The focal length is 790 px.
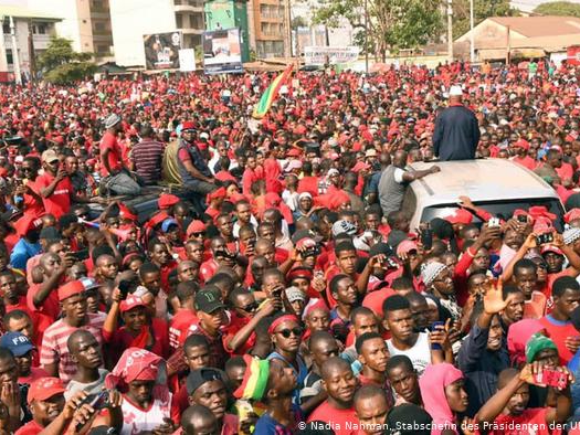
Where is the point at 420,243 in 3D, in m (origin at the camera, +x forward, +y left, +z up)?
(6.28, -1.04, -0.21)

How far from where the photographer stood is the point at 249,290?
5.44 metres

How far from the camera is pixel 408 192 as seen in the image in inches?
294

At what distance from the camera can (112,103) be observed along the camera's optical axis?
108ft

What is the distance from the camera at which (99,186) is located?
992cm

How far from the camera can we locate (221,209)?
8.50 meters

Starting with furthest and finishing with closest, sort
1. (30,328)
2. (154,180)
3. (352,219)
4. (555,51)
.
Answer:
(555,51), (154,180), (352,219), (30,328)

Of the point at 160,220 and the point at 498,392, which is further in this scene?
the point at 160,220

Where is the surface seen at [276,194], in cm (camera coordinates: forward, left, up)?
(909, 15, 26)

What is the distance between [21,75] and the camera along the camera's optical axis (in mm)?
67020

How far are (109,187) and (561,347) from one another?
20.1 feet

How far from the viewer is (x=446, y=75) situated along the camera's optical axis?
33.9 meters

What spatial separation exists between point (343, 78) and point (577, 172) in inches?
1029

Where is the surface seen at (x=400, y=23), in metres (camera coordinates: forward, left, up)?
(53.90, -7.56, 13.27)

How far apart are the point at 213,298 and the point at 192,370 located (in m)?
0.74

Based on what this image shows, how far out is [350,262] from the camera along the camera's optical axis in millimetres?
5970

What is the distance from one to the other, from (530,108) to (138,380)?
52.0 ft

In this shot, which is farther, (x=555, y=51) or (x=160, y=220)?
(x=555, y=51)

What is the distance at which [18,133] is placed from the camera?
66.9 feet

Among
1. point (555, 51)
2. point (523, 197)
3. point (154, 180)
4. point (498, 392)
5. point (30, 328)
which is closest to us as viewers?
point (498, 392)

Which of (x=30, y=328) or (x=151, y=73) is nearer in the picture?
(x=30, y=328)

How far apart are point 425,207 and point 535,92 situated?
19.1 meters

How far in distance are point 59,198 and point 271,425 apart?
559 cm
